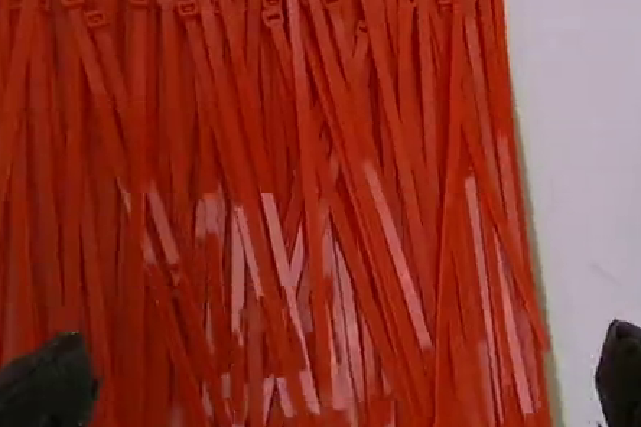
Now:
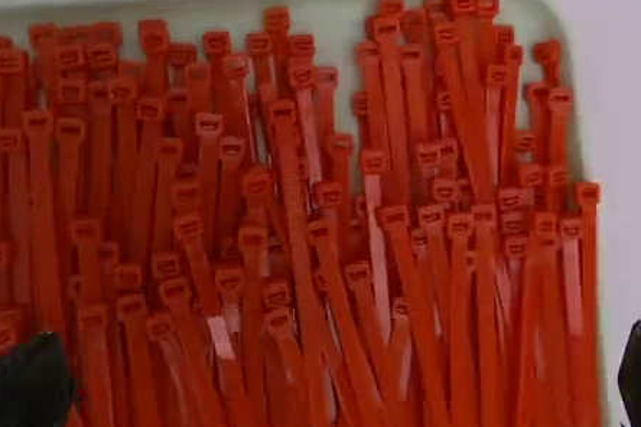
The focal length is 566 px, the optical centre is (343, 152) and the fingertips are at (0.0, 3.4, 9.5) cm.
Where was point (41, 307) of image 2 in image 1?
out of view
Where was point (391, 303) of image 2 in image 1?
[356, 22]
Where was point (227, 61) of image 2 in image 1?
out of view
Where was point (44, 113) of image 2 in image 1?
out of view
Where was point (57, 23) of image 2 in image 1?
out of view
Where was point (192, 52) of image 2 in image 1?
out of view
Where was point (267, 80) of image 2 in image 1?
out of view
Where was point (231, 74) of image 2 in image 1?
out of view
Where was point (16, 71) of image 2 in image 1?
out of view
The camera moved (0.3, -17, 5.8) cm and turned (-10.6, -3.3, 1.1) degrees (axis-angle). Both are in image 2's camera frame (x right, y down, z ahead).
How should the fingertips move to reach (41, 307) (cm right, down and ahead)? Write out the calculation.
Same point in image 1: out of view, so can't triangulate
Depth by eye: about 18.4 cm
Right of the camera = (x - centre x) * depth / focal length = (41 - 343) * 18.4 / 566 = -9.8 cm
Down from the camera = (y - centre y) * depth / focal length = (307 - 152) * 18.4 / 566 = 5.0 cm
Offset = (right, down, depth) - fingertips = (-9.8, 5.0, 18.4) - (0.0, 3.4, 9.5) = (-9.8, 1.6, 8.9) cm
Between the fingers? no
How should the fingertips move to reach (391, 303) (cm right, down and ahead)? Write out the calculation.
Same point in image 1: (356, 22)
Lens distortion: small
Corrected for the turn = (356, 22) rotated by (10.6, 3.3, -1.1) degrees = (387, -96)
Disparity in y = -96 - 303 = -399 px
Pixels from centre = -96 - 152 = -248 px
Depth = (focal length * move down - pixels from centre * move ahead) / disparity = (566 * (-17) - (-248) * 5.8) / (-399) = (-9622 - (-1438.4)) / (-399) = -8183.6 / (-399) = 20.5 cm
Right of the camera = (x - centre x) * depth / focal length = (391 - 343) * 20.5 / 566 = 1.7 cm
Down from the camera = (y - centre y) * depth / focal length = (303 - 152) * 20.5 / 566 = 5.5 cm
Offset = (right, down, depth) - fingertips = (1.7, 5.5, 20.5) - (0.0, 3.4, 9.5) = (1.7, 2.1, 11.0) cm
Between the fingers? no
